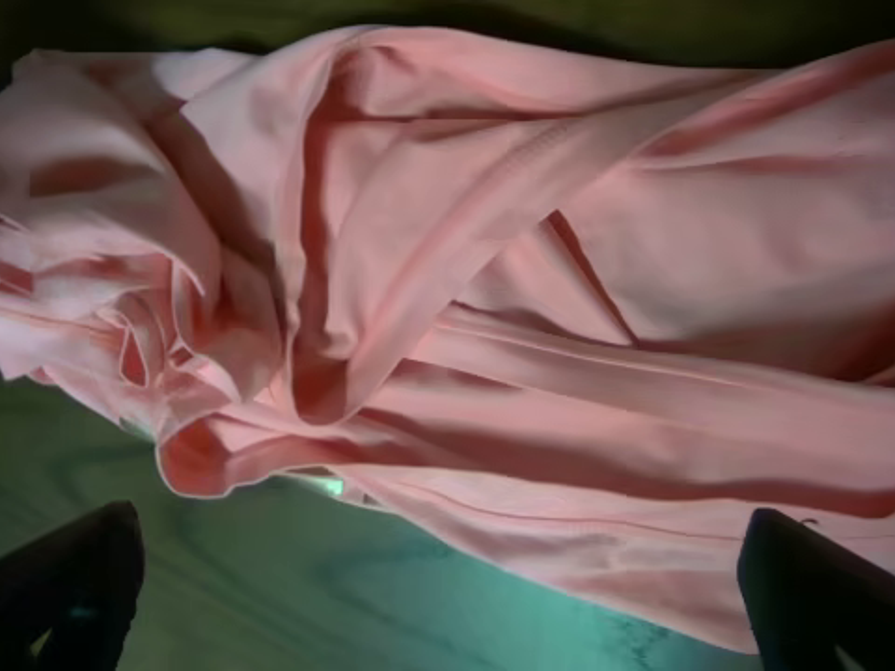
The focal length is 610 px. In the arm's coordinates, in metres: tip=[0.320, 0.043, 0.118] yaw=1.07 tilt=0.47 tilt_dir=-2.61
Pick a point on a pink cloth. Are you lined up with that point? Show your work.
Pink cloth: pixel (545, 286)
Where the gripper would land: (583, 379)
Error right in the image ≈ -0.015 m
Error up in the image ≈ 0.029 m
Image right, in the arm's axes = (cos(yaw), sin(yaw)) = (cos(1.07), sin(1.07)) = (0.480, 0.877)
Image up, in the arm's axes = (-sin(yaw), cos(yaw)) = (-0.877, 0.480)
Move = error right × image right + error up × image up = -0.015 × (0.480, 0.877) + 0.029 × (-0.877, 0.480) = (-0.033, 0.001) m
Goal = tip + move = (0.320, 0.043) + (-0.033, 0.001) = (0.287, 0.044) m
Distance to move = √((-0.033)² + 0.001²) = 0.033 m
Lined up (within 0.02 m)? 0.033 ≥ 0.02, so no
